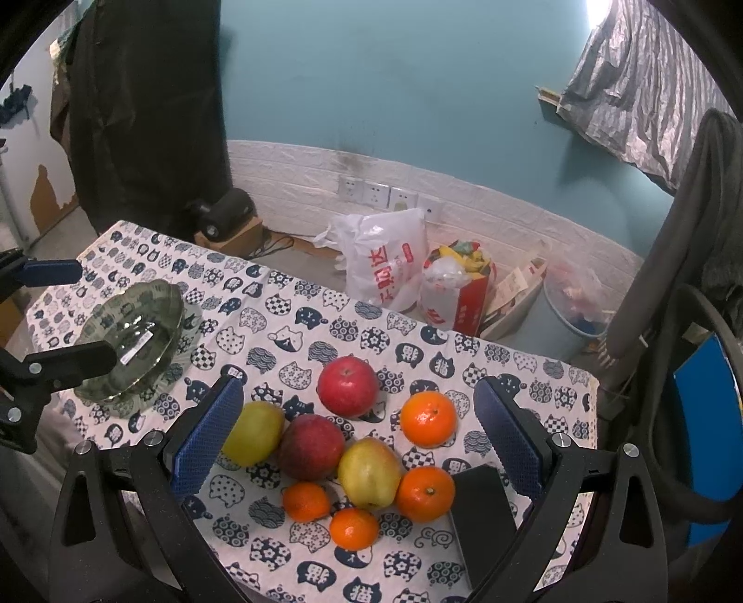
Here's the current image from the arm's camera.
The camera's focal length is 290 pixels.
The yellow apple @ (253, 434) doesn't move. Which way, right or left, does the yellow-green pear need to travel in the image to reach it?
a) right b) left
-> b)
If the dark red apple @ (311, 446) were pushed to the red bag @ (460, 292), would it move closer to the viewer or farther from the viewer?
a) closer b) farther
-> b)
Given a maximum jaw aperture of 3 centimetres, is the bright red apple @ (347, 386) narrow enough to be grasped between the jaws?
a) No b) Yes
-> a)
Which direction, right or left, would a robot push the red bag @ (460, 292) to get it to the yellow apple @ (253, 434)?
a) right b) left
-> b)
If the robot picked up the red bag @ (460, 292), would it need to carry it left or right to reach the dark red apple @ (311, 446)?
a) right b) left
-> b)
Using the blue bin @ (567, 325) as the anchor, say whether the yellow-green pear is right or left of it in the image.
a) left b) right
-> a)
